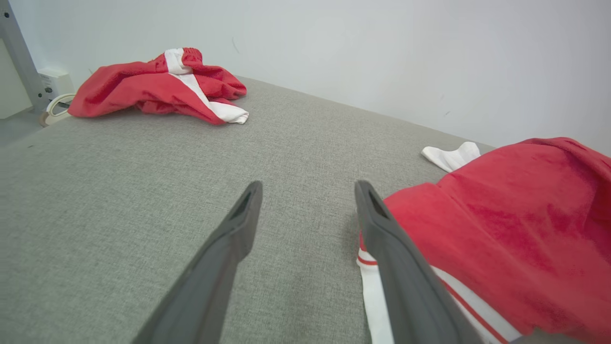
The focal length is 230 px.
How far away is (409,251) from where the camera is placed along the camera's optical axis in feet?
0.22

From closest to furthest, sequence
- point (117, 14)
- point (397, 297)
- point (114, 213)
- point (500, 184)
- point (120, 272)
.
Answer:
point (397, 297), point (120, 272), point (114, 213), point (500, 184), point (117, 14)

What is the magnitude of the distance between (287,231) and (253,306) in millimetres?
56

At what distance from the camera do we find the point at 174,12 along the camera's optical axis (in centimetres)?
55.4

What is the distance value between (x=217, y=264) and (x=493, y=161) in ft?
0.98

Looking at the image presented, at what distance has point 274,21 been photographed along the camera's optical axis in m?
0.53

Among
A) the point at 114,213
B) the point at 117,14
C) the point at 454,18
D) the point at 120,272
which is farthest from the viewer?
the point at 117,14

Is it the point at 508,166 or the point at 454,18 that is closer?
the point at 508,166

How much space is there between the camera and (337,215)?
0.20 m

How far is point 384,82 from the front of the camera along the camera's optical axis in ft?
1.86

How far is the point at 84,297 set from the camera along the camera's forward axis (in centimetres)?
13.3

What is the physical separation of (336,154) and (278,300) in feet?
0.54

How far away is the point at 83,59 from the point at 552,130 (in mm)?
1304

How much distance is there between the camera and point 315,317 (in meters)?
0.15

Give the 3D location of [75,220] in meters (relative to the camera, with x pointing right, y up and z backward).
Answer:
(-0.169, -0.041, -0.164)

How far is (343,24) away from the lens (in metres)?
0.52

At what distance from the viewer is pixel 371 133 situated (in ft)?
1.09

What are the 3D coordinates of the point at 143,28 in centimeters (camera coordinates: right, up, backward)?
(-41.4, 35.2, -58.4)

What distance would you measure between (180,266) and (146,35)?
2.236 ft

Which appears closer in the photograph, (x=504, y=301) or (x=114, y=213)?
(x=504, y=301)

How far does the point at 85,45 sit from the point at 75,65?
0.278ft

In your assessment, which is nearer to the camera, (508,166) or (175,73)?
(508,166)

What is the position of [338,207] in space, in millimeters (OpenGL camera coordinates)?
(31, -38, -209)
